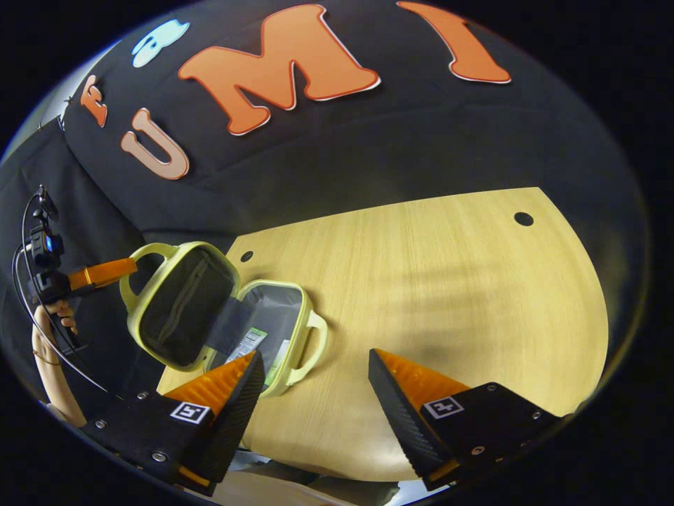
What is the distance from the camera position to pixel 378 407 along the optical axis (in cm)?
29.7

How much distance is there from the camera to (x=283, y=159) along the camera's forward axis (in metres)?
0.524

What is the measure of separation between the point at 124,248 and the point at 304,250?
2.699ft

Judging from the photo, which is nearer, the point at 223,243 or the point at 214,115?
the point at 214,115

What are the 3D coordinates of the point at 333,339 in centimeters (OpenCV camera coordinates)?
(-0.3, 19.8, 43.2)

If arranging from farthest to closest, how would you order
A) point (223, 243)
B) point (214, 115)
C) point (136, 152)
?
point (223, 243), point (136, 152), point (214, 115)

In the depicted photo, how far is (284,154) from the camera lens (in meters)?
0.511

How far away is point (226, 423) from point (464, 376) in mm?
379

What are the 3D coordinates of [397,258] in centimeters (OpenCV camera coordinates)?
(14.5, 1.3, 52.3)

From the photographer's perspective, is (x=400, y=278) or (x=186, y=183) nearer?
(x=400, y=278)

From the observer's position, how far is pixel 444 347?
0.339 m

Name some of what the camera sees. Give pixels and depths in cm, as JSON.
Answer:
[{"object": "tabletop", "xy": [434, 295], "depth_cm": 42.2}]

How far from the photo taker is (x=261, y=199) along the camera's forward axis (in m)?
0.663

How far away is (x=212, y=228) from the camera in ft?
2.690

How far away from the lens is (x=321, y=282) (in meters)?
0.555

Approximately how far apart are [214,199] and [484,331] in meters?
0.844

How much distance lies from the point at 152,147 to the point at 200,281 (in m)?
0.511

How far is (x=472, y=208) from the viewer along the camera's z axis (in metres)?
0.537
